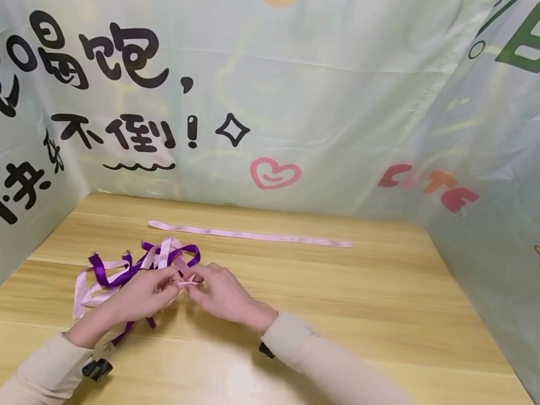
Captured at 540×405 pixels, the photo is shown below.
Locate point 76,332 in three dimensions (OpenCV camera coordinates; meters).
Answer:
(-0.264, 0.196, 0.340)

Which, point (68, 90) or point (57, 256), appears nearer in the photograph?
point (68, 90)

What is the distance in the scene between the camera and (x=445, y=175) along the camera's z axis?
655mm

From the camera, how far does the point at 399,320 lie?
21.66 inches

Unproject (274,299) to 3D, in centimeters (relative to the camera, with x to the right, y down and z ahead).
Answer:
(0.8, 22.1, 54.5)

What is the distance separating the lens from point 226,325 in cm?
50.6

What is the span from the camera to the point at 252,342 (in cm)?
48.8

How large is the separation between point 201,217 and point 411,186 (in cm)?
55.5

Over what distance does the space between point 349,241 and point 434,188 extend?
254mm

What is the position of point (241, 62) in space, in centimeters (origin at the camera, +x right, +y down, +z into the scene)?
(-5.0, -26.9, 45.3)

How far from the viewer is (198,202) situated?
2.498ft

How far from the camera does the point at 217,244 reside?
0.647 metres

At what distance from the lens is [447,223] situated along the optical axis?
0.725 metres

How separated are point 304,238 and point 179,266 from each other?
32.4 centimetres

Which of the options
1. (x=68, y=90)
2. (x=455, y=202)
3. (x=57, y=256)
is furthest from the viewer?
(x=455, y=202)

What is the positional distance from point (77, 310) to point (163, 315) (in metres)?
0.163

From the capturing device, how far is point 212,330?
1.612ft

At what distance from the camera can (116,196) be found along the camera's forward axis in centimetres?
74.3

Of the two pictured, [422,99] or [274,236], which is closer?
[422,99]

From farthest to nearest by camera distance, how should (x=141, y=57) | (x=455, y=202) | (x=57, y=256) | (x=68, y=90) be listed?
(x=455, y=202), (x=57, y=256), (x=68, y=90), (x=141, y=57)

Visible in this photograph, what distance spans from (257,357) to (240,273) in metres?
0.178

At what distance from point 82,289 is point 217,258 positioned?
0.283 meters

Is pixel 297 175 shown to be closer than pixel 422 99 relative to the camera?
No
